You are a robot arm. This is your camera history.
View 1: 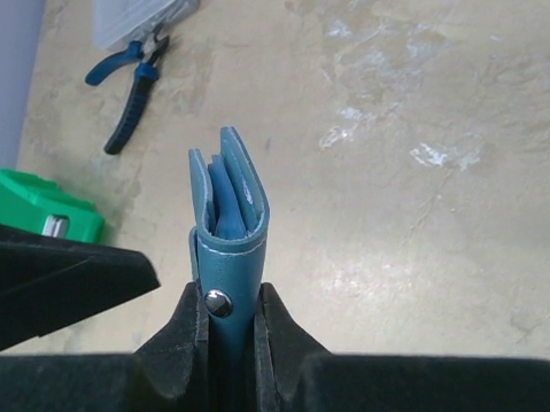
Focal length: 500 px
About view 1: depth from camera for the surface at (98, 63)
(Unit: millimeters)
607 mm
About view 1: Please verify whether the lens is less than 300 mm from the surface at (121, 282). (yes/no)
yes
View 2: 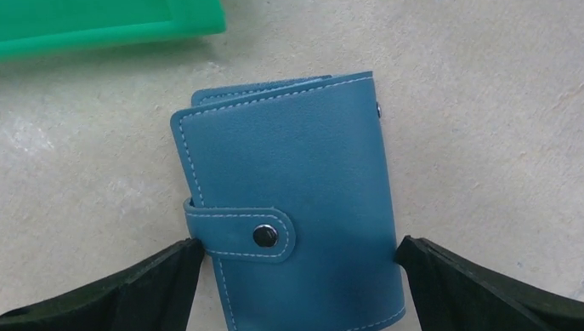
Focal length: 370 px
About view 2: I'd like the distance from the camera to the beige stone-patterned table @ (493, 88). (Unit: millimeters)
157 mm
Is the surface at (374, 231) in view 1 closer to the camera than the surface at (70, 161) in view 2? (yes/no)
no
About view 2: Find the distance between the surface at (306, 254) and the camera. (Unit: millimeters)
141 mm
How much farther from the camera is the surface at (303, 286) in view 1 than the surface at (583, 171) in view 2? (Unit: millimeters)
219 mm
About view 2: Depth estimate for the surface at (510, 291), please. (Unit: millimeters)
85 mm
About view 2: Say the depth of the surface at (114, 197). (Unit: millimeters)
160 mm
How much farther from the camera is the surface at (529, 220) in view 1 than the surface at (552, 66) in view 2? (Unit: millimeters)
140 mm
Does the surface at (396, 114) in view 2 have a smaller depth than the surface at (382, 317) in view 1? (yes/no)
yes
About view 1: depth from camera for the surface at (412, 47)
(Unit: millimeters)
354 mm
